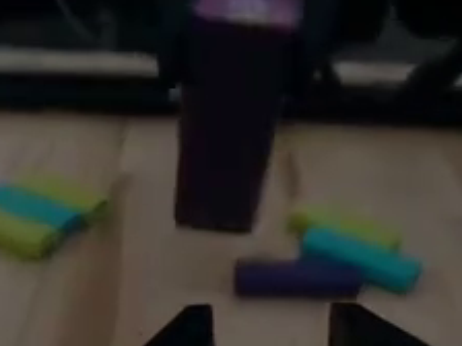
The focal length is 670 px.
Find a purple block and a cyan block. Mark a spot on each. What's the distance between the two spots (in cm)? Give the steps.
Purple block: pixel (306, 277), depth ≈ 40.2 cm
Cyan block: pixel (388, 270), depth ≈ 40.9 cm
Difference in the image plane ≈ 5.2 cm
Depth difference = 40.9 − 40.2 = 0.7 cm
Distance = √(difference in the image plane² + depth difference²) = √(5.2² + 0.7²) = 5.2 cm
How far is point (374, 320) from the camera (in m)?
0.096
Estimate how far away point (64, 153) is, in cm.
56.7
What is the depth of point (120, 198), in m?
0.504
